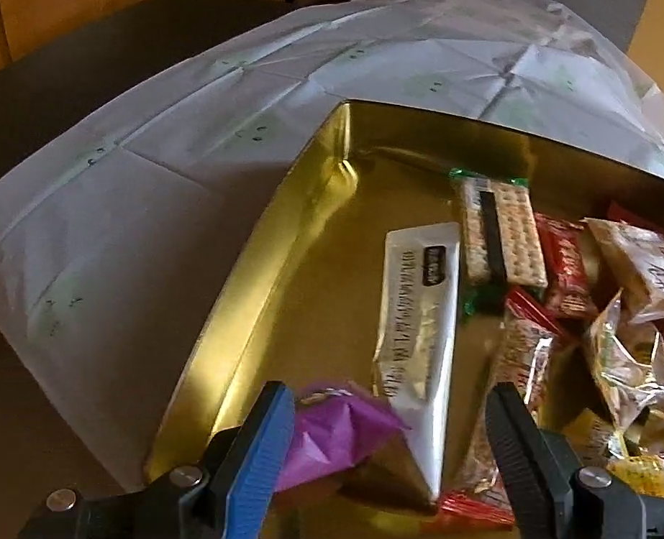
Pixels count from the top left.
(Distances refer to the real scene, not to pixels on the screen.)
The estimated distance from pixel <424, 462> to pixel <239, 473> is 101 mm.
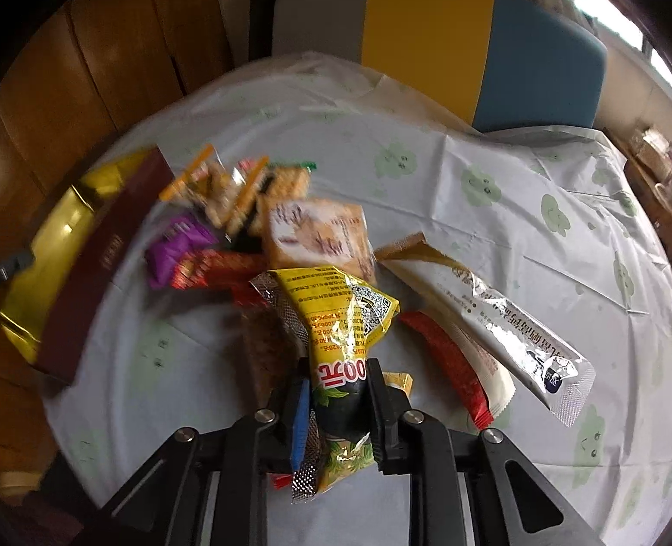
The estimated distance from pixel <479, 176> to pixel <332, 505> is 312 mm.
